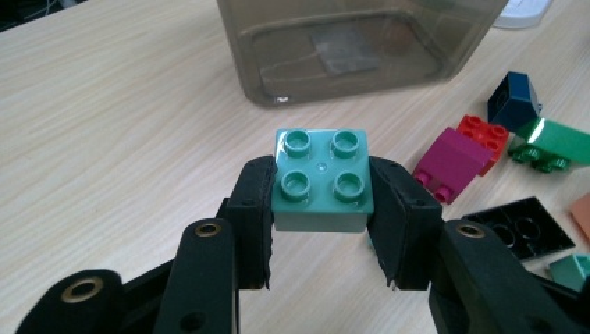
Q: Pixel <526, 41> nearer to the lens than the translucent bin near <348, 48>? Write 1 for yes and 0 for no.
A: 0
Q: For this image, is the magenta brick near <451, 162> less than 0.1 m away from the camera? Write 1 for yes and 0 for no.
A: 0
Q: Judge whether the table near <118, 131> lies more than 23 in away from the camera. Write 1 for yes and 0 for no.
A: 0
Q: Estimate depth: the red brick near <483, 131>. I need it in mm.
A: It's 212 mm away.
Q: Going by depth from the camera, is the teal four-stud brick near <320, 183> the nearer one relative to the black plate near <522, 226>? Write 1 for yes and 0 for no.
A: 1
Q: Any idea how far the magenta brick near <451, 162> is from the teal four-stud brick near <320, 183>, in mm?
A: Straight line: 128 mm.
